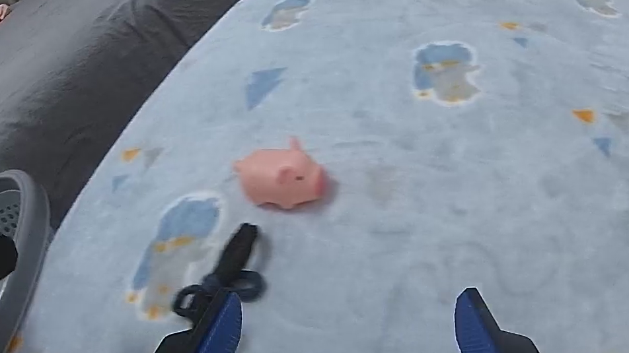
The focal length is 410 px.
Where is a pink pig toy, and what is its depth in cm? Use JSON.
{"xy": [282, 179], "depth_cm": 21.3}
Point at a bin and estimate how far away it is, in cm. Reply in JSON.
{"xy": [23, 227], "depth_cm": 23.3}
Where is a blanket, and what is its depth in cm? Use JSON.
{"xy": [512, 148], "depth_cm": 23.0}
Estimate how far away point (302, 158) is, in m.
0.22
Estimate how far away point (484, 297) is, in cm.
17.6
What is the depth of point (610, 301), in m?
0.16
